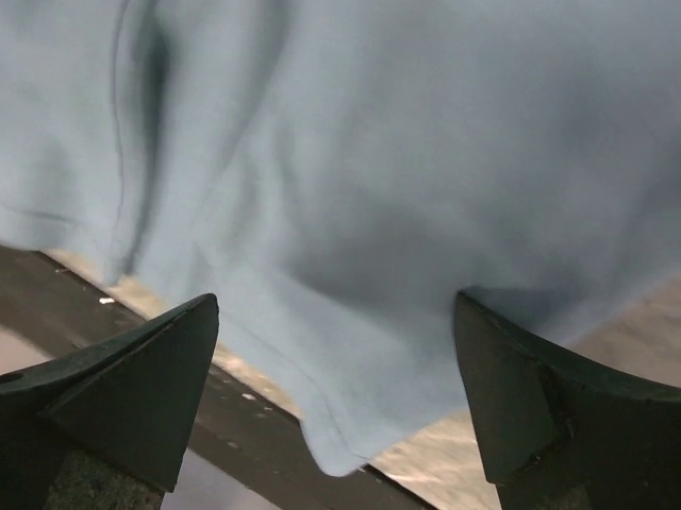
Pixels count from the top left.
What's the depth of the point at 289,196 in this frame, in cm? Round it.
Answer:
About 15cm.
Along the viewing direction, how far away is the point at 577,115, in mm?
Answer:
About 104mm.
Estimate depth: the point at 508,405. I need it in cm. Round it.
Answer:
About 10cm.
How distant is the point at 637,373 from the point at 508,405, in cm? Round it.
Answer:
About 7cm.
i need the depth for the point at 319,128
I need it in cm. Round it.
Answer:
About 13cm.
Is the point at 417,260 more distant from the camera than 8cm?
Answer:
Yes.
